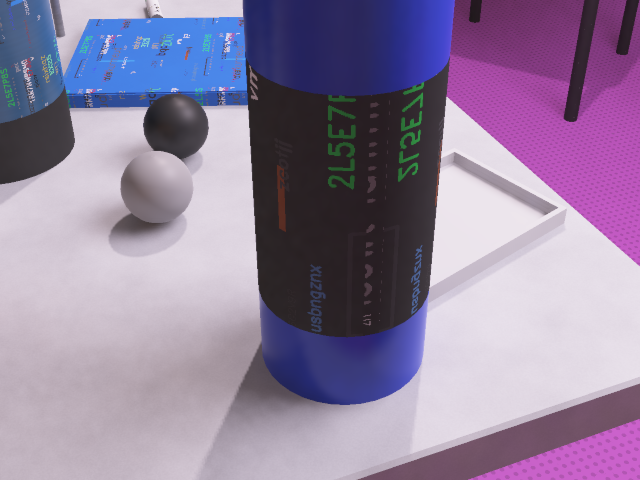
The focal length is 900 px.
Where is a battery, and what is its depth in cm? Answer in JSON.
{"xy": [153, 9], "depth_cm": 72.8}
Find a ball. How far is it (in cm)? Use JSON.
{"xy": [156, 187], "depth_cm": 47.9}
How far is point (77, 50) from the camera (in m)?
0.67
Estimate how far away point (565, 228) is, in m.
0.50
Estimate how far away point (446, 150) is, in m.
0.57
